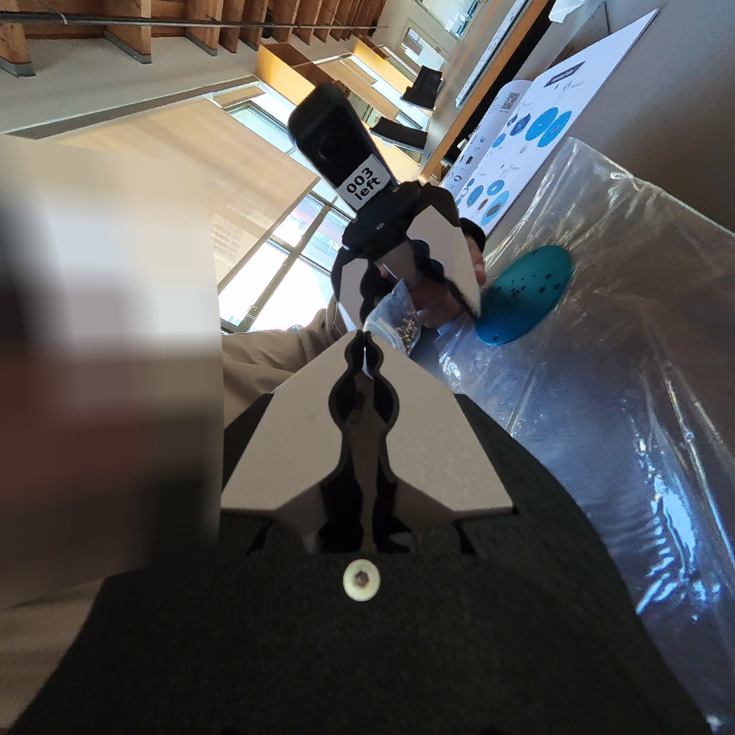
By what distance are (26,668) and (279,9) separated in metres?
7.064

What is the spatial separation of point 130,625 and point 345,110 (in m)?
0.256

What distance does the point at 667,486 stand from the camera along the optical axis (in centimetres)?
10.2

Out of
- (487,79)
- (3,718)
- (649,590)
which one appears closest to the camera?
(649,590)

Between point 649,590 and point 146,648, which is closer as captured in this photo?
point 146,648

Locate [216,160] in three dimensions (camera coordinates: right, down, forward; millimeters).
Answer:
(-1346, -1852, 2756)

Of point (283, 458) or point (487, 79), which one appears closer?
point (283, 458)

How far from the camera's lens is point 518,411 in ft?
0.572

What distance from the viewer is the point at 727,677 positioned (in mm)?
75

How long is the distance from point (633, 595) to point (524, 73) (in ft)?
2.246

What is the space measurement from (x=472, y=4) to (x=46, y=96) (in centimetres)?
617.2

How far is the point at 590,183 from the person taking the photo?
0.208 meters

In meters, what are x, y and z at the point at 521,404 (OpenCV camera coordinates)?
(0.088, 0.021, 0.175)

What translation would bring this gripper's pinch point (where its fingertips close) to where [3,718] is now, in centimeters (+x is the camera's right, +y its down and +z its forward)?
(-22.4, 23.2, 3.8)

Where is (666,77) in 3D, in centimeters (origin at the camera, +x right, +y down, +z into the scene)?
(19.1, -18.5, 19.6)

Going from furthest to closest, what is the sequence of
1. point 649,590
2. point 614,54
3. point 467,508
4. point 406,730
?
point 614,54 → point 649,590 → point 467,508 → point 406,730

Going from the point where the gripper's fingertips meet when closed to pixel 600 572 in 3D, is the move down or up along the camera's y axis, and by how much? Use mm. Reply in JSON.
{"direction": "down", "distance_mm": 51}

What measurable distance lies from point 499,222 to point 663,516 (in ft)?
0.975

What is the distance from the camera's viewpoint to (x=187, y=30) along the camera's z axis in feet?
11.126

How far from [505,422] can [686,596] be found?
0.324 feet

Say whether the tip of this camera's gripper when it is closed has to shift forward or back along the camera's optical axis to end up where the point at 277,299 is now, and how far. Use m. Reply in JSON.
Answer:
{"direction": "forward", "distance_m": 2.539}

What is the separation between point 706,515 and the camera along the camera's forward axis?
91 millimetres

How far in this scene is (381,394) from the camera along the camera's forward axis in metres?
0.105

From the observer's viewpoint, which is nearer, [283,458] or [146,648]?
[146,648]

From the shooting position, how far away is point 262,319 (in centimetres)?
248.4

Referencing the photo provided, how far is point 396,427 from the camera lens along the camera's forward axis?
0.274 feet

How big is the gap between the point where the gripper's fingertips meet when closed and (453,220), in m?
0.101
